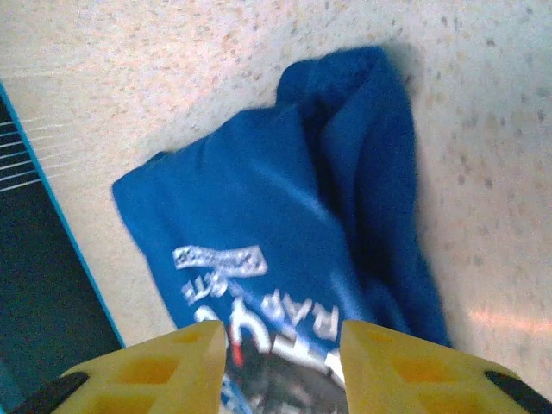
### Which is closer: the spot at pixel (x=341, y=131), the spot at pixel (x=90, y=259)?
the spot at pixel (x=341, y=131)

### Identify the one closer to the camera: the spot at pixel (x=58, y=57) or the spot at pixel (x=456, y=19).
the spot at pixel (x=456, y=19)

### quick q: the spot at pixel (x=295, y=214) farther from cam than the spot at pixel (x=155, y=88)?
nope

